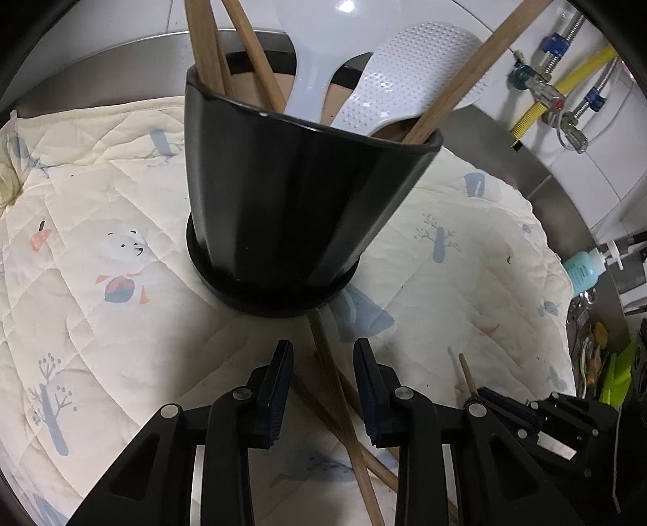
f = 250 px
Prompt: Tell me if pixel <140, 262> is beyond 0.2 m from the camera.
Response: No.

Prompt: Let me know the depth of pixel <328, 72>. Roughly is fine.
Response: About 0.09 m.

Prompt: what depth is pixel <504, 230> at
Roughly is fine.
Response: About 0.28 m.

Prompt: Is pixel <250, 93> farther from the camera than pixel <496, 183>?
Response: No.

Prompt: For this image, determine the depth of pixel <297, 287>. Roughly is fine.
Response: About 0.12 m.

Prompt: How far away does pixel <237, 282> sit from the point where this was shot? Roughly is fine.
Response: About 0.12 m.

